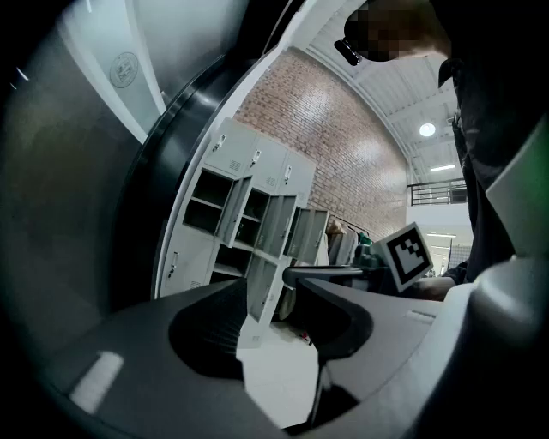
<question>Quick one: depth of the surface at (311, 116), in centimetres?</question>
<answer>158.2</answer>
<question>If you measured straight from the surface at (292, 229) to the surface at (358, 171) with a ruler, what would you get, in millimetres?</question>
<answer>1847</answer>
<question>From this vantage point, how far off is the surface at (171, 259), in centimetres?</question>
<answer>70.9</answer>
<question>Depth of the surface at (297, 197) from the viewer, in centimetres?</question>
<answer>79.6</answer>
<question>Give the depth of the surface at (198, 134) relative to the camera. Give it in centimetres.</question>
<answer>59.2</answer>
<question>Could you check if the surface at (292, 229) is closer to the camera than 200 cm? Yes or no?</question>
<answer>yes</answer>
